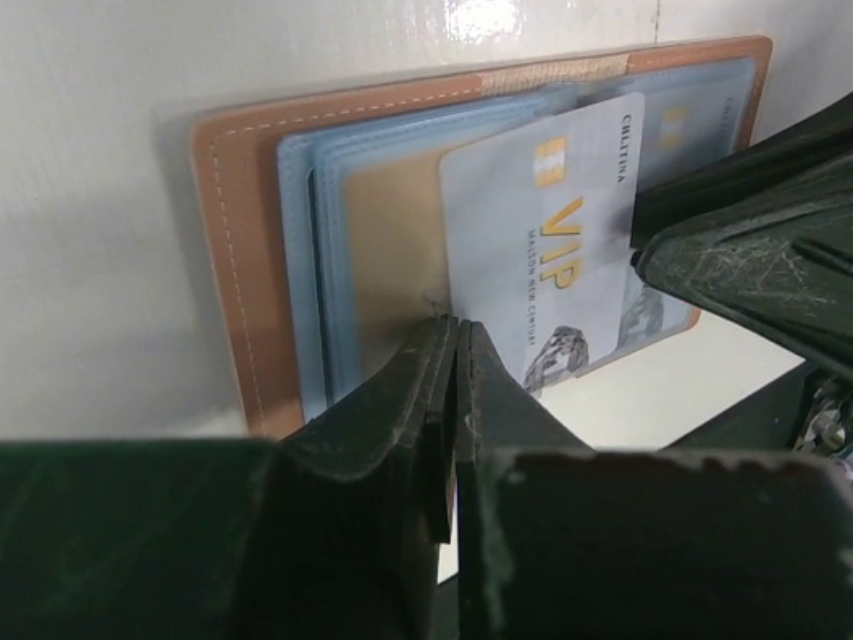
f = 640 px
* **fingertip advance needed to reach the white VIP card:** 2.5 centimetres
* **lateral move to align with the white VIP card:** Right: 1.9 centimetres
